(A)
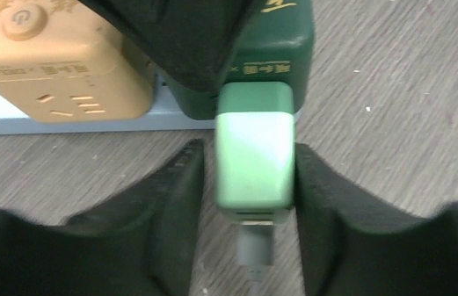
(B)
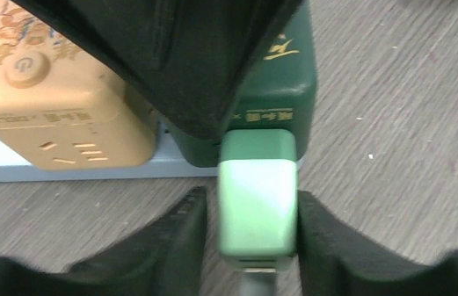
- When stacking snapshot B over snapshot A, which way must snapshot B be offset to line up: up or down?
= up
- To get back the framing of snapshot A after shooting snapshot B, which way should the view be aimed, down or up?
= down
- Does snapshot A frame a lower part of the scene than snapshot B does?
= yes
